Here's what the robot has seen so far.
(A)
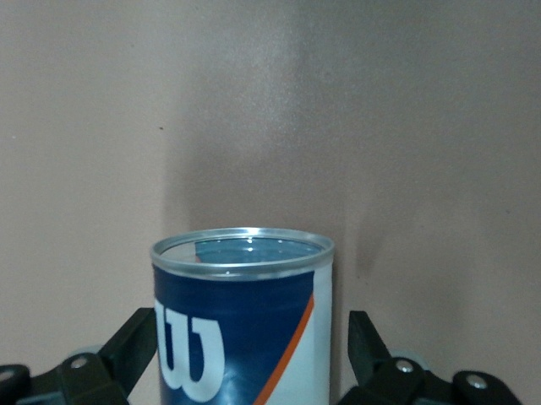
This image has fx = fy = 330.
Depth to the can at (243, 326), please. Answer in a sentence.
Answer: As far as I can tell, the can at (243, 326) is 10.7 cm from the camera.
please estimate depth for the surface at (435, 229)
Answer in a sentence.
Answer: The z-distance from the camera to the surface at (435, 229) is 16.7 cm.
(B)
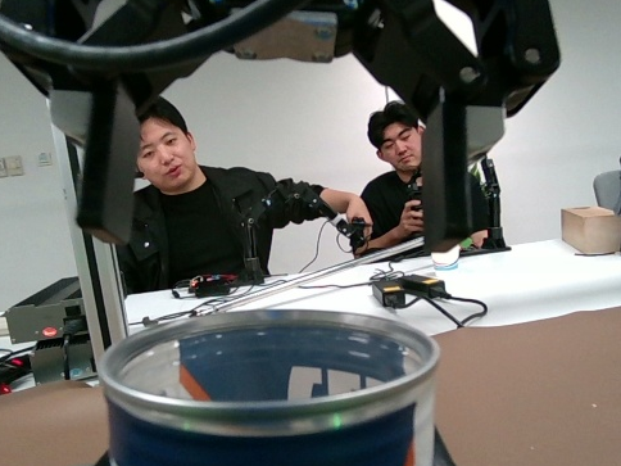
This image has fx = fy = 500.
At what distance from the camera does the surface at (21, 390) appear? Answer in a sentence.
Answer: Along the camera's viewing axis, the surface at (21, 390) is 64.6 cm out.
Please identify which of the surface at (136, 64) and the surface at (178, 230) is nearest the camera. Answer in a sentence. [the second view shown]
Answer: Between the surface at (136, 64) and the surface at (178, 230), the lens is nearest to the surface at (136, 64).
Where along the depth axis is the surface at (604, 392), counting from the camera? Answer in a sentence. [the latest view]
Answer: From where the picture was taken, the surface at (604, 392) is about 49.6 cm away.
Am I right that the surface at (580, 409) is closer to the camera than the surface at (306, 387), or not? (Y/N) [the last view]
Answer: N
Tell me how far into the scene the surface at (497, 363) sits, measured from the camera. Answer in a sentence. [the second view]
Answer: The camera is separated from the surface at (497, 363) by 59.4 cm.
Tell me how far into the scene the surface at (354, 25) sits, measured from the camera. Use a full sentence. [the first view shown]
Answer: The distance from the camera to the surface at (354, 25) comes out to 16.2 cm.
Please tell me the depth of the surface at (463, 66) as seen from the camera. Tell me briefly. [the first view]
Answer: The surface at (463, 66) sits 15.8 cm from the camera.
